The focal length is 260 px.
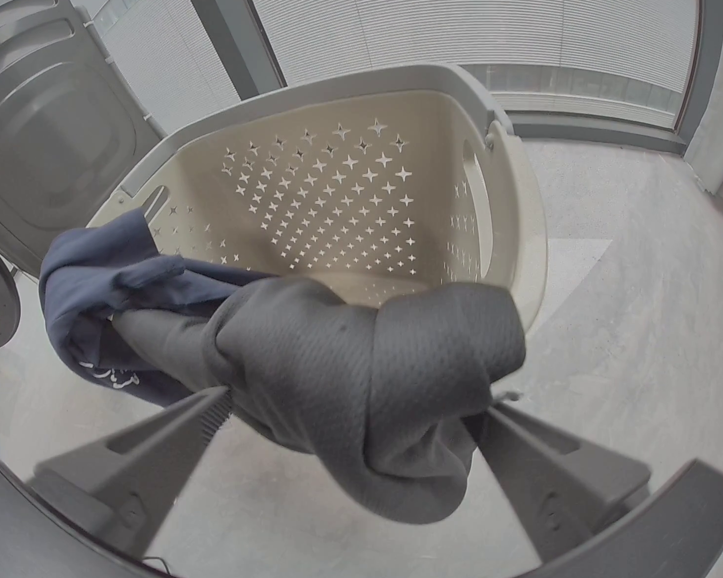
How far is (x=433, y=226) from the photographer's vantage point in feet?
1.016

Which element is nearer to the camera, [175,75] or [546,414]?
[546,414]

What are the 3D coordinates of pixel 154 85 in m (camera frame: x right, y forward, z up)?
(-0.762, 0.581, 0.746)

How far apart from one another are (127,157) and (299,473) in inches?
25.61

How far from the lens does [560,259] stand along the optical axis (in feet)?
1.413

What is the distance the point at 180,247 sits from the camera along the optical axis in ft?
0.998

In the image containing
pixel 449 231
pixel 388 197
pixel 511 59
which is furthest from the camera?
pixel 511 59

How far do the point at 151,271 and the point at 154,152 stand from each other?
21.5 centimetres

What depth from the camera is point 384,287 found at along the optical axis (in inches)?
18.18

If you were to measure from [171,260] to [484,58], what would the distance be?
0.871 meters

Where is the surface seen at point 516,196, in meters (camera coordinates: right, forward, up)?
(0.057, 0.082, 0.032)

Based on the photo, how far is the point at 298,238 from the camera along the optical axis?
422 mm

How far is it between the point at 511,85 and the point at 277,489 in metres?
1.106

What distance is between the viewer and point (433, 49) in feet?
1.691

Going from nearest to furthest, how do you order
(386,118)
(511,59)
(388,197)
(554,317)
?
(386,118) → (388,197) → (554,317) → (511,59)

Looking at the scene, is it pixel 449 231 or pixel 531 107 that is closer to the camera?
pixel 449 231

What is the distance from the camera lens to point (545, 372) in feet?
1.136

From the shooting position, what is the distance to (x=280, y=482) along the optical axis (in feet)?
1.109

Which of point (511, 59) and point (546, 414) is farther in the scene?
point (511, 59)

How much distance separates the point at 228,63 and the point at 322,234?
1.828ft

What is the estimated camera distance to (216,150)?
27.5cm

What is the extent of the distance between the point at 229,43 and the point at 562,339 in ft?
3.096

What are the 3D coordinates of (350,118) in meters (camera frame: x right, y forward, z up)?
(-0.008, 0.225, 0.172)
